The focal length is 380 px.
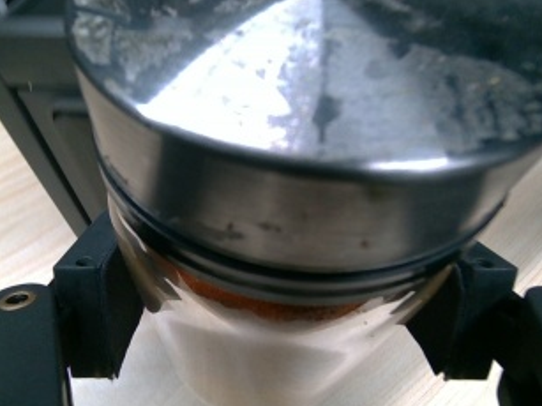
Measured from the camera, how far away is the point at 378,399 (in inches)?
7.01

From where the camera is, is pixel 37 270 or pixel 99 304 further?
pixel 37 270

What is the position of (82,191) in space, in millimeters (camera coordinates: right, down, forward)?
(-88, -5, 170)

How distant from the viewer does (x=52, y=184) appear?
0.168 metres

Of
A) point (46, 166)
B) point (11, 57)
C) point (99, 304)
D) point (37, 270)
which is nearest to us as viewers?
point (99, 304)

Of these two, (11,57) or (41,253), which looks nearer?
(11,57)

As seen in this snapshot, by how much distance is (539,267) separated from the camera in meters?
0.226

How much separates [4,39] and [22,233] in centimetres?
15.1

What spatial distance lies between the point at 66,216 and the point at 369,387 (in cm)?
17.0

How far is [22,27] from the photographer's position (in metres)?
0.112

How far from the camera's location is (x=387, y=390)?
18.0 cm

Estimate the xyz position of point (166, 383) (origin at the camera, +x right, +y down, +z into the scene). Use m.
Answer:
(-0.049, 0.085, 0.175)

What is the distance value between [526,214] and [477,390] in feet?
0.401

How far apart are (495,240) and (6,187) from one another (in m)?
0.317

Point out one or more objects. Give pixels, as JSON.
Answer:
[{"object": "metal-lidded jar", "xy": [315, 170]}]

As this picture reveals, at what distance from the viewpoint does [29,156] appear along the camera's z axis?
6.18 inches

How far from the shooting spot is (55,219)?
235 millimetres

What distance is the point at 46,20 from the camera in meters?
0.113
